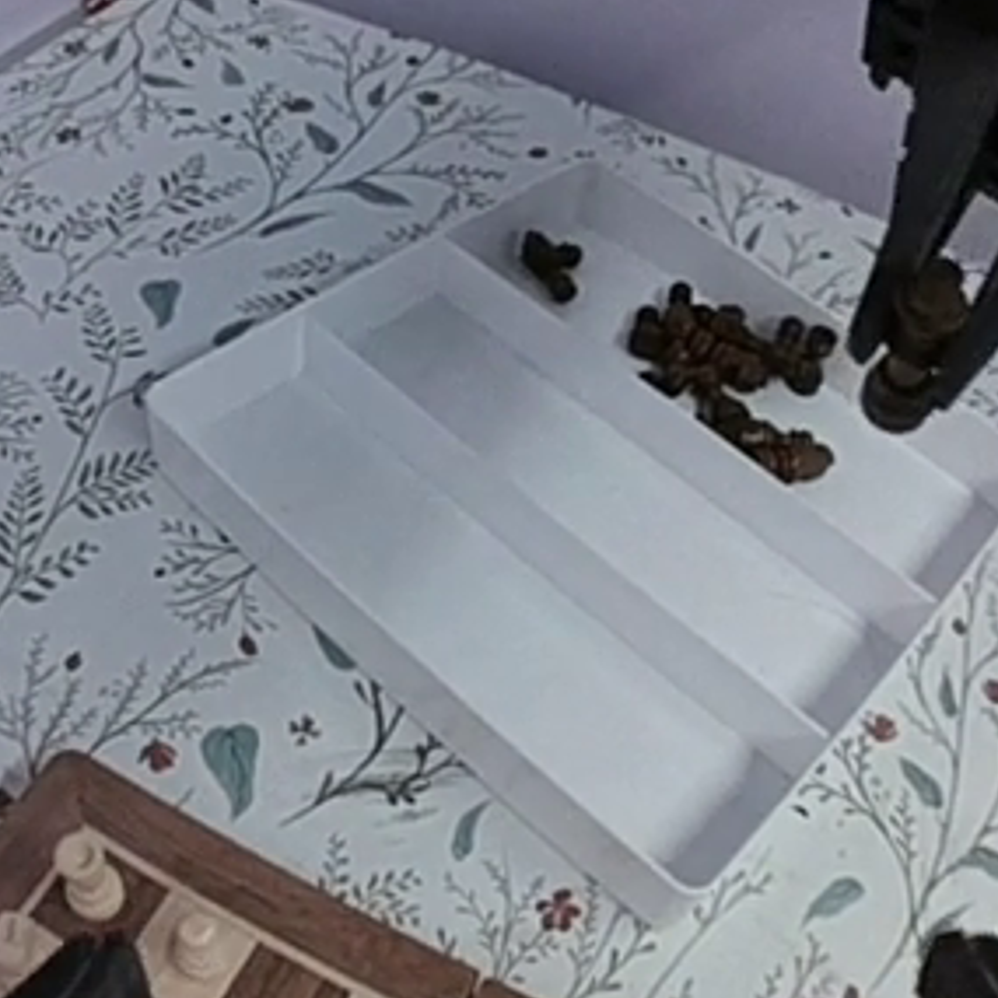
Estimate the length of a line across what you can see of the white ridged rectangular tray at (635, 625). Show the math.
Physical size ≈ 26.5 cm
Opposite edges: (346, 283), (859, 707)
Size in the image = √((859 − 346)² + (707 − 283)²) = 666 px
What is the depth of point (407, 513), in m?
0.45
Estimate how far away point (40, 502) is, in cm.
42.5
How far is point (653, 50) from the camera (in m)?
0.70
